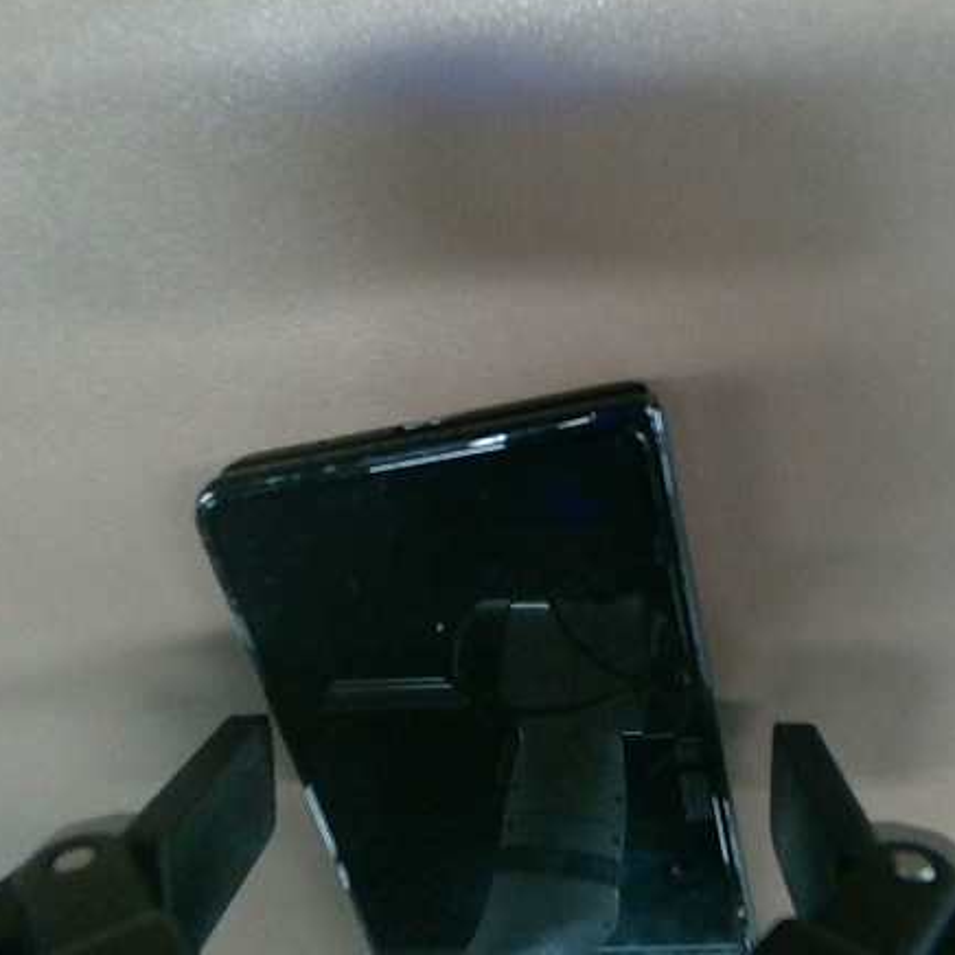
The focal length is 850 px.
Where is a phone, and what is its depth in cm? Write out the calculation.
Pixel: (461, 592)
Edge pixels: (286, 744), (705, 663)
Size in pixels = √((705 - 286)² + (744 - 663)²) = 427 px
Physical size ≈ 7.2 cm
Distance = focal length · physical size / size in pixels = 850 · 7.2 / 427 = 14.3 cm
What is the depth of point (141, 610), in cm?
14.3
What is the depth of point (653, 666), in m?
0.137
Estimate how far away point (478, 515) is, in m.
0.128
